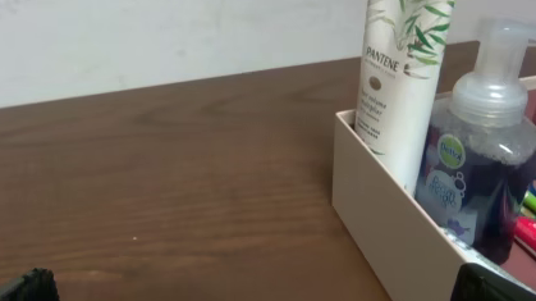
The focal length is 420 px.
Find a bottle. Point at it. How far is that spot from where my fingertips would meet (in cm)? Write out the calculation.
Where the fingertips would meet: pixel (240, 288), depth ~ 9.5 cm
Bottle: pixel (485, 150), depth ~ 25.3 cm
Ahead = object depth - fingertip depth = 25.3 - 9.5 = 15.8 cm
Right of the fingertips ~ 14.8 cm
Down from the fingertips ~ -2.8 cm
Total distance = sqrt(ahead**2 + right**2 + down**2) = sqrt(15.8**2 + 14.8**2 + (-2.8)**2) = 21.8 cm
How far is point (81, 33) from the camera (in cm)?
55.6
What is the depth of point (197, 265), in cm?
31.9
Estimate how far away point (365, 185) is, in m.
0.286
